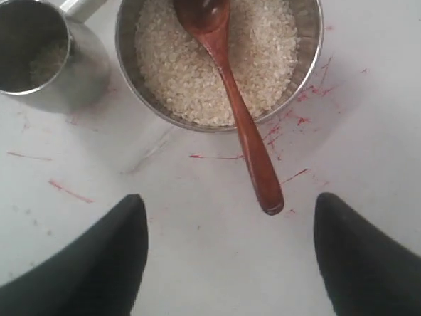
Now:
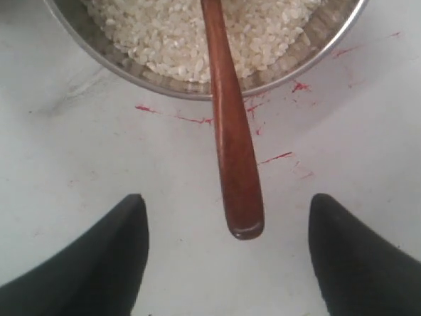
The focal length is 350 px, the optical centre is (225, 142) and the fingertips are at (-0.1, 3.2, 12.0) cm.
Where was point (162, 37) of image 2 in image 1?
[201, 102]
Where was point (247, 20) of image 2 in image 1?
[252, 81]
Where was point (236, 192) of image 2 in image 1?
[260, 181]
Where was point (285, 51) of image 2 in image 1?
[281, 95]
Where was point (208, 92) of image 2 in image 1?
[233, 126]
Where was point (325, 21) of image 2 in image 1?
[302, 71]
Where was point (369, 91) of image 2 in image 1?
[354, 114]
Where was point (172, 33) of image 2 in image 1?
[207, 99]
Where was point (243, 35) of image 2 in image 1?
[251, 91]
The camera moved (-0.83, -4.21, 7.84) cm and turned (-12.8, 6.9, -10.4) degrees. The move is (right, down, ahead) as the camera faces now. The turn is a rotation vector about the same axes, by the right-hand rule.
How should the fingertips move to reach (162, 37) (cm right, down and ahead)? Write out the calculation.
Match in image 1: (201, 102)
Lens distortion: small
Without the rotation = (201, 102) rotated by (12.8, -6.9, 10.4) degrees = (171, 10)
Disparity in y = 10 - 37 = -27 px
Pixels from centre = 10 - 142 = -132 px
Depth = (focal length · move down - pixels from centre · move ahead) / disparity = (350 · (-4.21) - (-132) · 7.84) / (-27) = (-1473.5 - (-1034.88)) / (-27) = -438.62 / (-27) = 16.2 cm
Right of the camera = (x - centre x) · depth / focal length = (162 - 225) · 16.2 / 350 = -2.9 cm
Down from the camera = (y - centre y) · depth / focal length = (37 - 142) · 16.2 / 350 = -4.9 cm
Offset = (right, down, depth) - fingertips = (-2.9, -4.9, 16.2) - (-0.1, 3.2, 12.0) = (-2.8, -8.1, 4.2) cm
Would closing now pinch that exact spot? no
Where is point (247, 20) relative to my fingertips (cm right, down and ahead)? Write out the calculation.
Match in image 1: (252, 81)
Lens distortion: small
Without the rotation = (252, 81) rotated by (12.8, -6.9, 10.4) degrees = (229, -1)
Disparity in y = -1 - 20 = -21 px
Pixels from centre = -1 - 142 = -143 px
Depth = (focal length · move down - pixels from centre · move ahead) / disparity = (350 · (-4.21) - (-143) · 7.84) / (-21) = (-1473.5 - (-1121.12)) / (-21) = -352.38 / (-21) = 16.8 cm
Right of the camera = (x - centre x) · depth / focal length = (247 - 225) · 16.8 / 350 = 1.1 cm
Down from the camera = (y - centre y) · depth / focal length = (20 - 142) · 16.8 / 350 = -5.9 cm
Offset = (right, down, depth) - fingertips = (1.1, -5.9, 16.8) - (-0.1, 3.2, 12.0) = (1.2, -9.1, 4.8) cm
Would closing now pinch that exact spot? no
